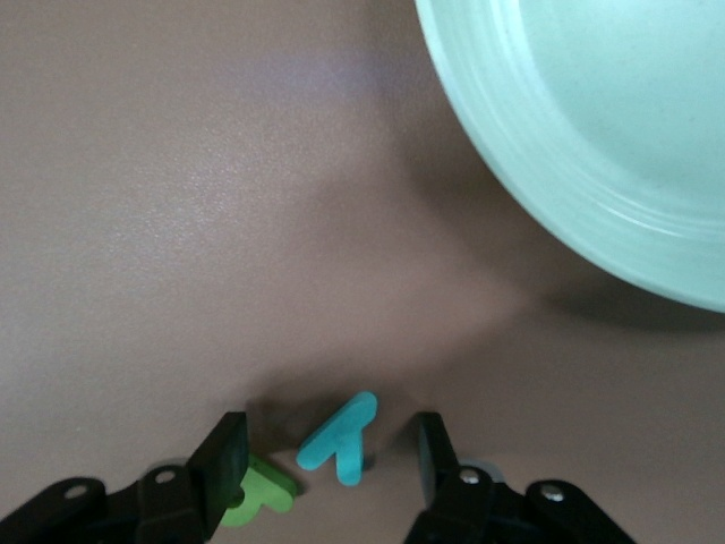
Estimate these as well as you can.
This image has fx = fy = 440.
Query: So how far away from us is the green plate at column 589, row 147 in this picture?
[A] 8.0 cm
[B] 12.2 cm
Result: [B]
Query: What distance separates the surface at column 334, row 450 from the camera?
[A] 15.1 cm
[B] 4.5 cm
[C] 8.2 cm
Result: [A]
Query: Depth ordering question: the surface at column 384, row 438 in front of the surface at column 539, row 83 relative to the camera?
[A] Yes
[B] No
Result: [B]
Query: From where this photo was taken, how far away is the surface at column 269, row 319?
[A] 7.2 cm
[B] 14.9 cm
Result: [B]
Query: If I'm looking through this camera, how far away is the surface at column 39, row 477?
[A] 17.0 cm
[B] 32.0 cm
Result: [A]
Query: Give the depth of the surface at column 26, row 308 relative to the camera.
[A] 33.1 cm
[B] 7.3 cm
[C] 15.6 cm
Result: [C]
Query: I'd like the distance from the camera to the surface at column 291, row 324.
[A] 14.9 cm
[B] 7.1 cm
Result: [A]
